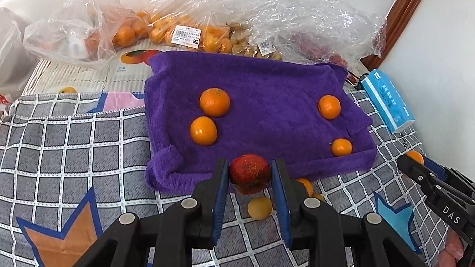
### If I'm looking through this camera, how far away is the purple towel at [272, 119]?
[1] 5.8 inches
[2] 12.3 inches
2

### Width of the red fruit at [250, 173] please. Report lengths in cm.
2.3 centimeters.

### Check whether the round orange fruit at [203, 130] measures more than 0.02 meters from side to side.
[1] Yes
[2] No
1

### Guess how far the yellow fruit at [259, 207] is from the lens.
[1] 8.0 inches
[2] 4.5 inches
1

